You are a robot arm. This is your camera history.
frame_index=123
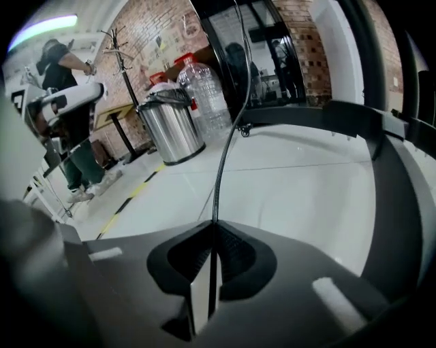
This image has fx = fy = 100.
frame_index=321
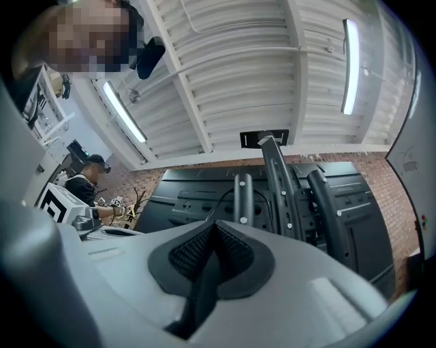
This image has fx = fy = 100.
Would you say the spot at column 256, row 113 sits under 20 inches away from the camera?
No.
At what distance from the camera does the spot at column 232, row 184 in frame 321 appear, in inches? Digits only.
16.8
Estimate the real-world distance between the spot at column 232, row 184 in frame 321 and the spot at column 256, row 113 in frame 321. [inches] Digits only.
54.9
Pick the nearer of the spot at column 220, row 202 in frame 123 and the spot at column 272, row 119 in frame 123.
spot at column 220, row 202 in frame 123
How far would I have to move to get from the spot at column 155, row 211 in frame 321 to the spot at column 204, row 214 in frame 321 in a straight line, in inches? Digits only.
11.6
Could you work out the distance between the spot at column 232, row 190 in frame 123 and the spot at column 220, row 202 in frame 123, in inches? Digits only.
1.4
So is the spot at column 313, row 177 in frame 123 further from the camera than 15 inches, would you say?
No.
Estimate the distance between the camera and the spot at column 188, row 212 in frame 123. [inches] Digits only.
7.9
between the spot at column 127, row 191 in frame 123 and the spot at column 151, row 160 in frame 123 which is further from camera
spot at column 151, row 160 in frame 123
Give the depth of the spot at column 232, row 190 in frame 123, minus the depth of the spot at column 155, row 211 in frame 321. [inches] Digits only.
-7.7
